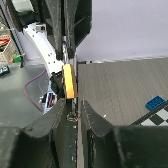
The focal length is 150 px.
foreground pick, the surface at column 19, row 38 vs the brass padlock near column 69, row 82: The brass padlock near column 69, row 82
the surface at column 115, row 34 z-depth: 77.3 cm
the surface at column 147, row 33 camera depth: 77.3 cm
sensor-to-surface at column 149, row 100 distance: 59.4 cm
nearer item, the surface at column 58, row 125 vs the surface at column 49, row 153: The surface at column 49, row 153
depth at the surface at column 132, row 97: 61.1 cm
